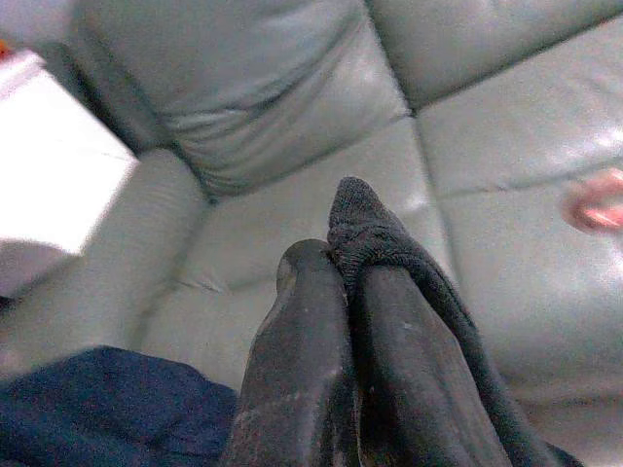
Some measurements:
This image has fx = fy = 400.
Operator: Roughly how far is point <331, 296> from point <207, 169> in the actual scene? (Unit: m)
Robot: 0.907 meters.
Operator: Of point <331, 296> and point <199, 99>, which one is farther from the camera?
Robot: Point <199, 99>.
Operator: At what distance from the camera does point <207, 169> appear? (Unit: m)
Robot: 0.922 meters.
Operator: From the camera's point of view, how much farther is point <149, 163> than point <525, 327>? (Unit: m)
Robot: 0.543 meters.
